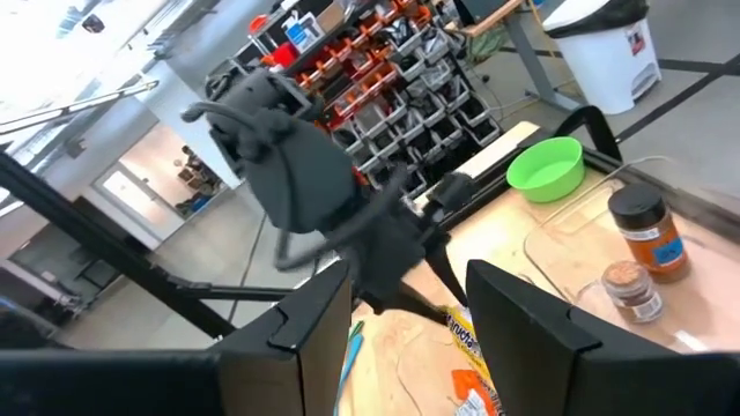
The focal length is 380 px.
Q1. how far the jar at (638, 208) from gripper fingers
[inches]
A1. 13.5 inches

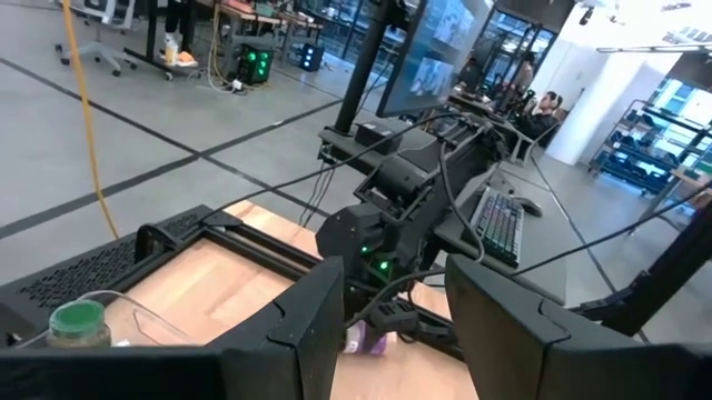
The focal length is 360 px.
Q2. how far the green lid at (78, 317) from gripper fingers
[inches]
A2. 16.0 inches

